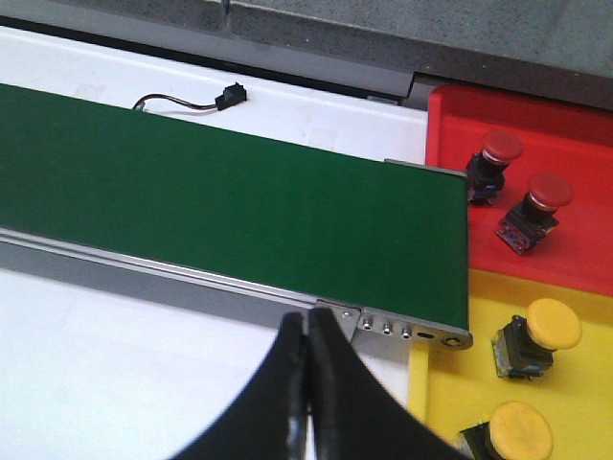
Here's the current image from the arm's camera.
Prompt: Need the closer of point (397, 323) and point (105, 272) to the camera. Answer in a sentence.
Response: That's point (397, 323).

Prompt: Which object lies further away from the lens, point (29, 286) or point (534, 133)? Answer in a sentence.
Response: That would be point (534, 133).

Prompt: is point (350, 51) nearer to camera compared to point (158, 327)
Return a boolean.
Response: False

